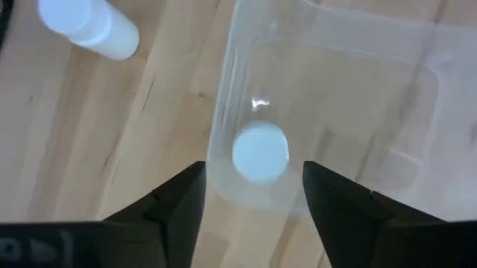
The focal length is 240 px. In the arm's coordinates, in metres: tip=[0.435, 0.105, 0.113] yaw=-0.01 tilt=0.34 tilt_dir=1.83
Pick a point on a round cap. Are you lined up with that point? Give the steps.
Round cap: pixel (261, 155)
Going straight down, the gripper lands at: (259, 161)
Error right in the picture ≈ 0.000 m
Error up in the picture ≈ 0.004 m
Picture right, in the arm's axes = (cos(yaw), sin(yaw)) = (cos(-0.01), sin(-0.01)) = (1.000, -0.010)
Picture up, in the arm's axes = (-sin(yaw), cos(yaw)) = (0.010, 1.000)
Move = error right × picture right + error up × picture up = 0.000 × (1.000, -0.010) + 0.004 × (0.010, 1.000) = (0.000, 0.004) m
New position = tip + move = (0.435, 0.105) + (0.000, 0.004) = (0.435, 0.109) m
Length of the move = √(0.000² + 0.004²) = 0.004 m
Lined up (within 0.02 m)? 0.004 < 0.02, so yes
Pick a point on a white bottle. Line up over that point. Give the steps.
White bottle: pixel (86, 21)
Going straight down, the gripper lands at: (259, 161)
Error right in the picture ≈ -0.116 m
Error up in the picture ≈ 0.093 m
Picture right, in the arm's axes = (cos(yaw), sin(yaw)) = (cos(-0.01), sin(-0.01)) = (1.000, -0.010)
Picture up, in the arm's axes = (-sin(yaw), cos(yaw)) = (0.010, 1.000)
Move = error right × picture right + error up × picture up = -0.116 × (1.000, -0.010) + 0.093 × (0.010, 1.000) = (-0.115, 0.094) m
New position = tip + move = (0.435, 0.105) + (-0.115, 0.094) = (0.320, 0.199) m
Length of the move = √((-0.115)² + 0.094²) = 0.149 m
Already lined up (within 0.02 m)? 0.149 ≥ 0.02, so no
